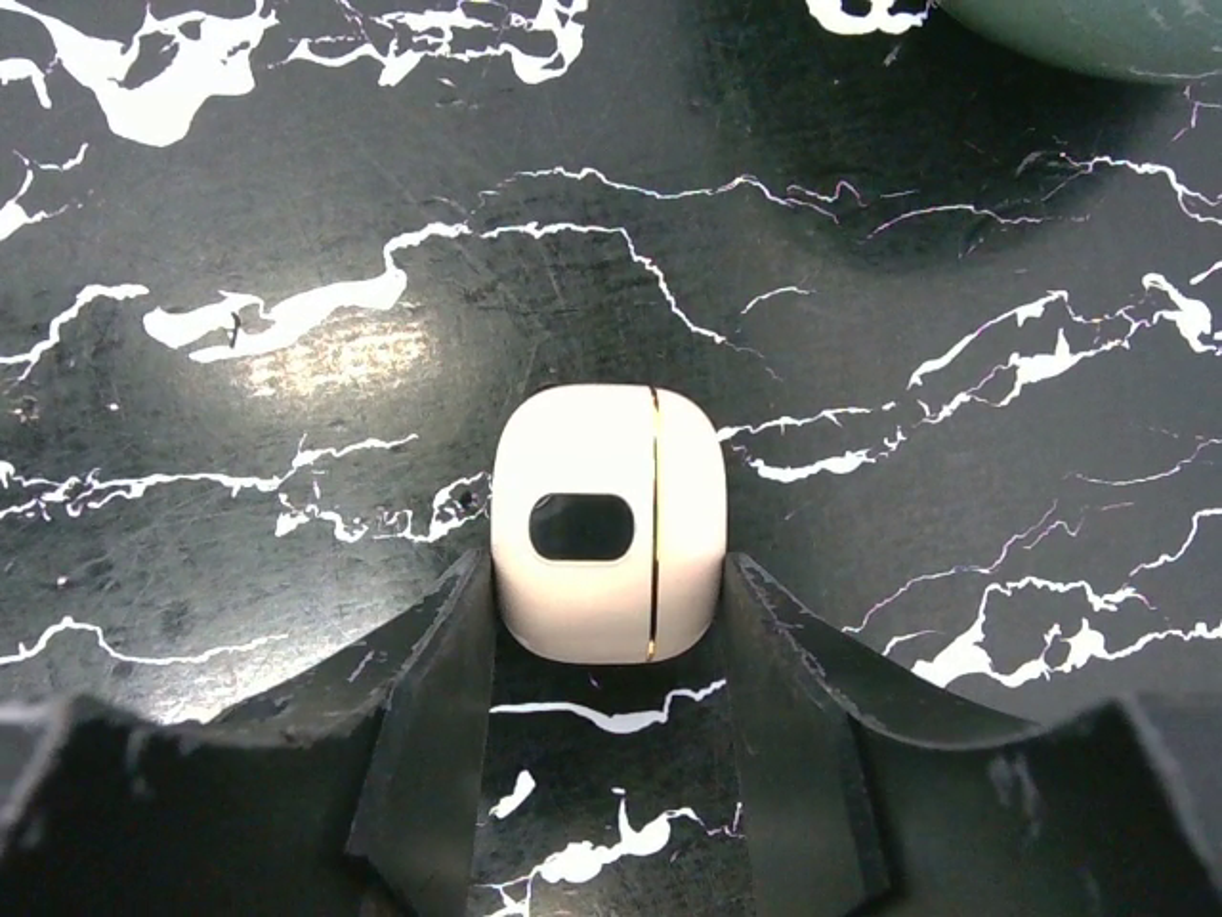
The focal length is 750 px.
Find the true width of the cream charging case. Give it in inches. 1.7
